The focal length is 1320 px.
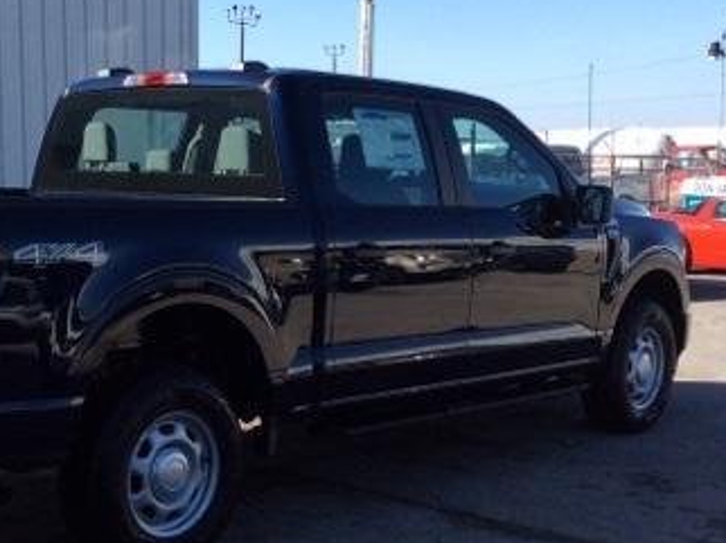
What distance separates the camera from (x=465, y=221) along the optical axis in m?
6.13

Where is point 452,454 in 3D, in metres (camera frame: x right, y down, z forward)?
(0.48, 0.98, 7.14)

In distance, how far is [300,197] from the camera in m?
5.29

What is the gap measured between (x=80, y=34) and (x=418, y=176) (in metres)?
9.11

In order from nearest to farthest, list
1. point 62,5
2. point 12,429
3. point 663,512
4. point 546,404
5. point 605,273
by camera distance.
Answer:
point 12,429 < point 663,512 < point 605,273 < point 546,404 < point 62,5

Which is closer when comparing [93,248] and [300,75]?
[93,248]

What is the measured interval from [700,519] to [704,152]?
42.7 m

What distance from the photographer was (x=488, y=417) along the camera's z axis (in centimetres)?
820

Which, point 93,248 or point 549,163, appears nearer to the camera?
point 93,248

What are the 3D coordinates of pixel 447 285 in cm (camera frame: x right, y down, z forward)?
(38, 6, 600)

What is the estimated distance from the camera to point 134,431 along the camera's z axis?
15.0 feet

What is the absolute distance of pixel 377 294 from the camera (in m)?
5.59

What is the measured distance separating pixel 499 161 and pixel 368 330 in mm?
1404

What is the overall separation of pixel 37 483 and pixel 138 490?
1.72m

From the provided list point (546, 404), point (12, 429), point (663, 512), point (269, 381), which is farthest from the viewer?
point (546, 404)

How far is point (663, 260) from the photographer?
7821 millimetres

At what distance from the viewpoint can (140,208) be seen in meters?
4.57

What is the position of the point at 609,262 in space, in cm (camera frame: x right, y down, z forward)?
(132, -4, 725)

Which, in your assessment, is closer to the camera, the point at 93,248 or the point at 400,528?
the point at 93,248

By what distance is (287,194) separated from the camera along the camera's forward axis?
17.3 feet

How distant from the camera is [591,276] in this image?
7089 mm

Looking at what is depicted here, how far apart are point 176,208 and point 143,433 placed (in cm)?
81

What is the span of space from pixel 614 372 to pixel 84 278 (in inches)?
159
